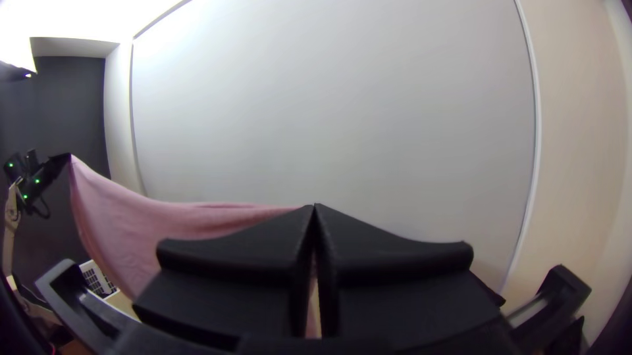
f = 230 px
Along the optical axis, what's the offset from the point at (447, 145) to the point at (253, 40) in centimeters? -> 11.8
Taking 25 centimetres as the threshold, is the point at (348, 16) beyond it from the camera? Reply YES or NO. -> YES
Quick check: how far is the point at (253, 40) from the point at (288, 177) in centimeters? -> 50.7
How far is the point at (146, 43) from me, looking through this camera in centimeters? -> 90.1
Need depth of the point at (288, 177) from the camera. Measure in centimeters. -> 77.5
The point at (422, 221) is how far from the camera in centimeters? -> 66.3
